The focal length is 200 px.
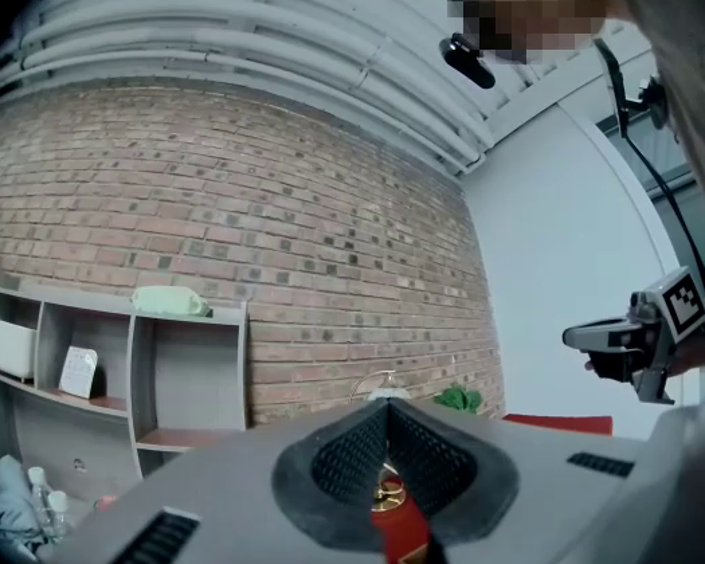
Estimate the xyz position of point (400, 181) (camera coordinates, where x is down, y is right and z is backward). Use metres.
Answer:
(-0.611, 0.278, -1.144)

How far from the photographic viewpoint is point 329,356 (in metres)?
0.64

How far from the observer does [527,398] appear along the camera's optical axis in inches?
33.21

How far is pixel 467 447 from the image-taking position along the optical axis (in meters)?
0.05

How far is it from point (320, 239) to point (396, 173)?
2.446ft

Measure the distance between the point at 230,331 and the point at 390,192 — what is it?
0.98 m

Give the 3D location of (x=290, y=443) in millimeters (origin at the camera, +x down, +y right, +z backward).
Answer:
(59, -25, -61)

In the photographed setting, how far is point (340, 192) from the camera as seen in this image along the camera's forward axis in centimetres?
89.3

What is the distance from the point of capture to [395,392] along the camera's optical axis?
472mm

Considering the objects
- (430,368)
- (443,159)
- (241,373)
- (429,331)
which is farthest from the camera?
(443,159)

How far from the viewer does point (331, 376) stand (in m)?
0.61

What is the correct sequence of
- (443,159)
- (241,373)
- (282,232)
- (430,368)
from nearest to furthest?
1. (241,373)
2. (282,232)
3. (430,368)
4. (443,159)

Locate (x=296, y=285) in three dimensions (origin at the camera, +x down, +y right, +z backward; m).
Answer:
(0.010, -0.187, -0.670)

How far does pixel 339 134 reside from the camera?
3.430ft

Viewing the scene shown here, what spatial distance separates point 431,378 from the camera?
0.78 m

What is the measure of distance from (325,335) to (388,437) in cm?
58.0

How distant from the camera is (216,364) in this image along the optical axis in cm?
48.3

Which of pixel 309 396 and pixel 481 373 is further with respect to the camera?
pixel 481 373

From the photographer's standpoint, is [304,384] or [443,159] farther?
[443,159]

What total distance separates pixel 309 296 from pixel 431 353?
58.0cm

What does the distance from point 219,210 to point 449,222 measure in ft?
4.17

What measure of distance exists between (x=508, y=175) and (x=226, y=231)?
182.5cm

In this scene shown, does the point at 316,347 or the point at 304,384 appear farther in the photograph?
the point at 316,347
